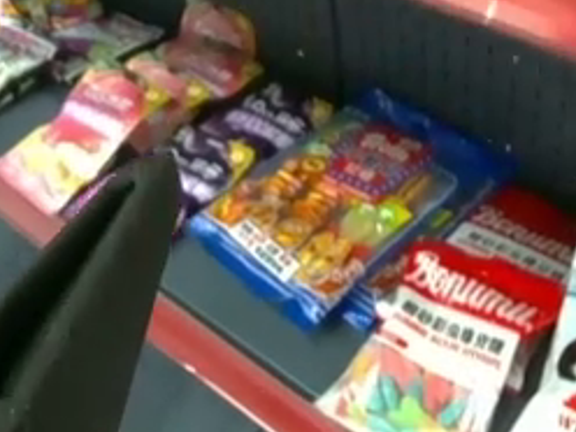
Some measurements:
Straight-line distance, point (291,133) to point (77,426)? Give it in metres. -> My estimate is 0.679 m.
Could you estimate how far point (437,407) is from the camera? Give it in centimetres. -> 51.6 cm, roughly.
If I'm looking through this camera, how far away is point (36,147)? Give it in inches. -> About 31.6 in.
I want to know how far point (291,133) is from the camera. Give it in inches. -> It's 30.1 in away.
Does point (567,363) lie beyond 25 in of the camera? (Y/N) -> N
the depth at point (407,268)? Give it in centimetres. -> About 58.7 cm.
